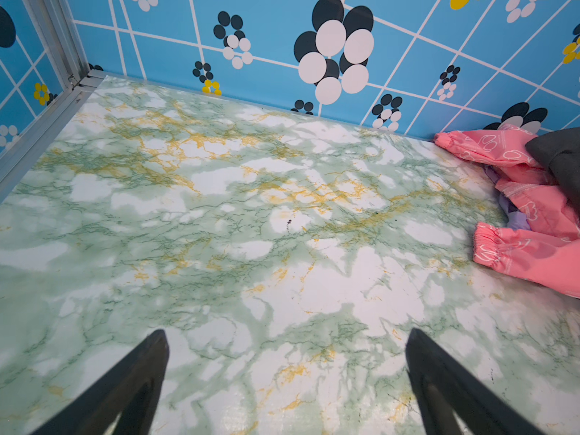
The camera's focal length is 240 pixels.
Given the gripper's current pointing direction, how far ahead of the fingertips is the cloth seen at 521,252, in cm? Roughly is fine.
Around 22 cm forward.
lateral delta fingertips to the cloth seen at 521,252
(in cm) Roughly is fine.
Just about 34 cm to the right.
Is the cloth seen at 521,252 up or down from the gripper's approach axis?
Move the gripper down.
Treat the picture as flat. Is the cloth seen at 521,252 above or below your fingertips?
In the picture, the cloth seen at 521,252 is above the fingertips.
